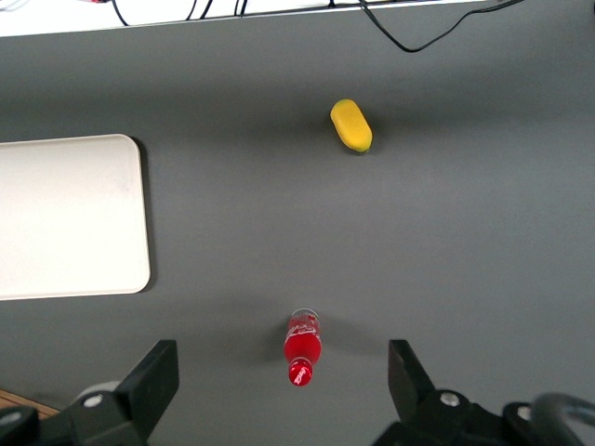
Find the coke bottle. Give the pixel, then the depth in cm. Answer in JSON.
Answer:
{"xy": [301, 346], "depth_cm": 47.0}

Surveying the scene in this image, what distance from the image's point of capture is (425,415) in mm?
89

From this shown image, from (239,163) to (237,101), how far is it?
102 millimetres

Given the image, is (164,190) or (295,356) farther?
(164,190)

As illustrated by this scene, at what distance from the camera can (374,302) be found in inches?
23.49

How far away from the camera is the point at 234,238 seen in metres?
0.599

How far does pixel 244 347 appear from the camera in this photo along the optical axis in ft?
1.996

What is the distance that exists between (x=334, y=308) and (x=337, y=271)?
6.1cm

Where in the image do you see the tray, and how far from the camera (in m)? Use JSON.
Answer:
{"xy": [70, 216], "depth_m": 0.606}

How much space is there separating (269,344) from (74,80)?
55.2 cm

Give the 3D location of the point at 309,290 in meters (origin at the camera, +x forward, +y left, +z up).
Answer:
(0.599, -0.012, -0.112)

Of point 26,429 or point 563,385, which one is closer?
point 26,429

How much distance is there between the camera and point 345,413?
1.996 ft

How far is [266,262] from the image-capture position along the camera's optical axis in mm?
599

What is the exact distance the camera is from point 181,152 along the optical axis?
59.5 cm

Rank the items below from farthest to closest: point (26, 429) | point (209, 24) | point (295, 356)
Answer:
point (209, 24) > point (295, 356) > point (26, 429)

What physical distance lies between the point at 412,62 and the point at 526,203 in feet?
0.967

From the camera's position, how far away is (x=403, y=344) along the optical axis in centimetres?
13.0

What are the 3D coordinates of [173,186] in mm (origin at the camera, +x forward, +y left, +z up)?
(598, 215, 62)
